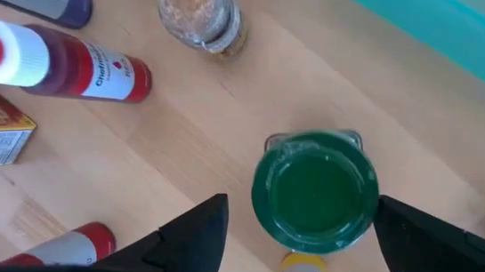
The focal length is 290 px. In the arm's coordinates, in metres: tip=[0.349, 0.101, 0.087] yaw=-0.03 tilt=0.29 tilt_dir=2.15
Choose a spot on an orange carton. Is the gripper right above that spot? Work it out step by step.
Orange carton: pixel (13, 124)
Where the gripper would land: (304, 207)
Gap right in the picture ~ -0.223 m
Gap up in the picture ~ 0.030 m
Picture right, in the arm's axes = (cos(yaw), sin(yaw)) = (cos(-0.03), sin(-0.03)) = (1.000, -0.030)
Picture up, in the arm's axes = (-sin(yaw), cos(yaw)) = (0.030, 1.000)
Move = gap right * picture right + gap up * picture up = -0.223 * (1.000, -0.030) + 0.030 * (0.030, 1.000) = (-0.222, 0.037) m
Goal = tip + move = (0.349, 0.101) + (-0.222, 0.037) = (0.127, 0.138) m
Distance to move = sqrt((-0.222)**2 + 0.037**2) = 0.225 m
Lined up (within 0.02 m)? 0.225 >= 0.02, so no
